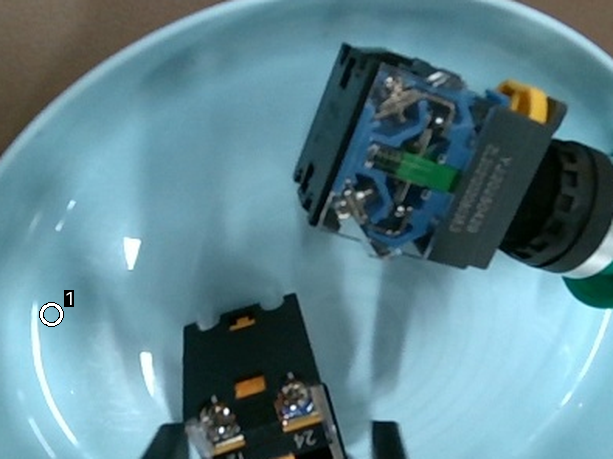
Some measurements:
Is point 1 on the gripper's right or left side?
Left
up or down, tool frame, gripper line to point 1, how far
Up by 4.3 cm
